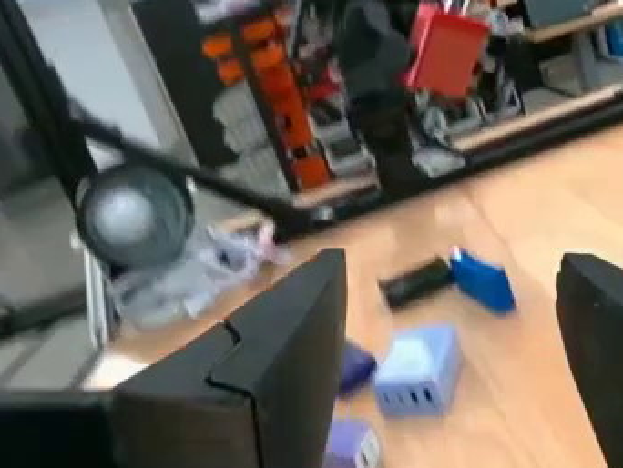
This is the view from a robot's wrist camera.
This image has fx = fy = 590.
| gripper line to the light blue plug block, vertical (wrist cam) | 19.3 centimetres down. |
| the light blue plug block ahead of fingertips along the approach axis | 19.9 centimetres. |
